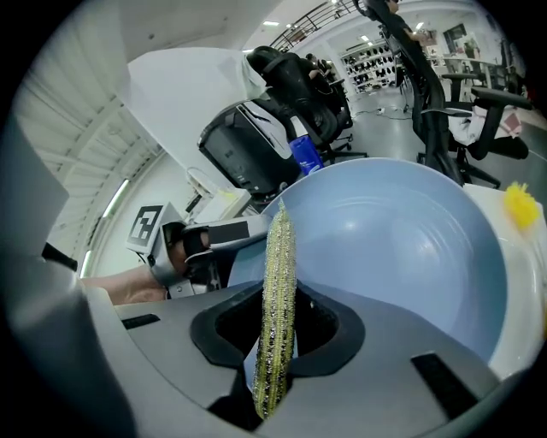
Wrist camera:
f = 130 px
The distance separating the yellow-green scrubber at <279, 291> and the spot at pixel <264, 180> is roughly 1.298 m.
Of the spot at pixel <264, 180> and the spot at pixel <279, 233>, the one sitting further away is the spot at pixel <264, 180>.
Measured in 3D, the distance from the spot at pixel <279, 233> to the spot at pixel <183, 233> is 0.111 m.
